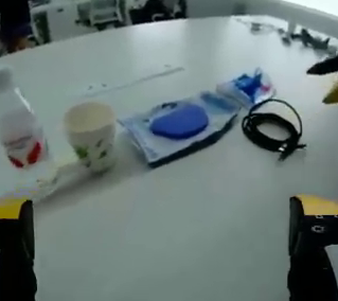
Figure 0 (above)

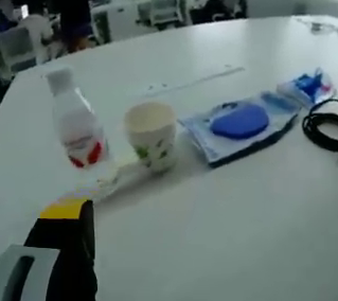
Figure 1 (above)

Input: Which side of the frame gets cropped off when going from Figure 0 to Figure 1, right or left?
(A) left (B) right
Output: B
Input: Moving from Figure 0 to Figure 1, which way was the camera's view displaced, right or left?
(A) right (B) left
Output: B
